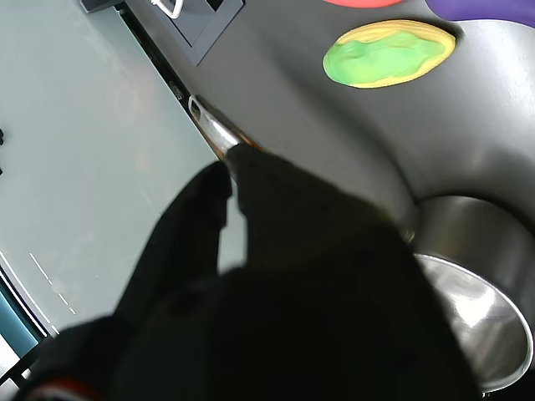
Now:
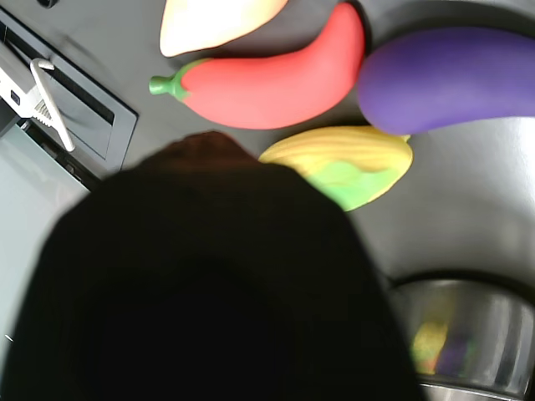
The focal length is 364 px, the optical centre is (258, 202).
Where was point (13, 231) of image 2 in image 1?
[78, 88]
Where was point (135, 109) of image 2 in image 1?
out of view
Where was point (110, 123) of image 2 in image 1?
[215, 9]
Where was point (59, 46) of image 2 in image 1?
out of view
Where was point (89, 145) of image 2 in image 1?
[180, 31]
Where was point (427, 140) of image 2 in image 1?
[468, 47]
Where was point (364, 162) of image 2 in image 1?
[421, 35]
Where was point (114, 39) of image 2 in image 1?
out of view
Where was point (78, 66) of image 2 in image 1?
out of view
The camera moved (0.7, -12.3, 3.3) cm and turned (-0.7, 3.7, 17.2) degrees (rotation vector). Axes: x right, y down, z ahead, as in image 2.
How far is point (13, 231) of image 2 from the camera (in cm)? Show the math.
Same point in image 1: (78, 88)
Lens distortion: too large to triangulate
Depth ≈ 39.8 cm
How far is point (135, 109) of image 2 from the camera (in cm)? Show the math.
Same point in image 1: out of view, so can't triangulate
Depth ≈ 29.2 cm
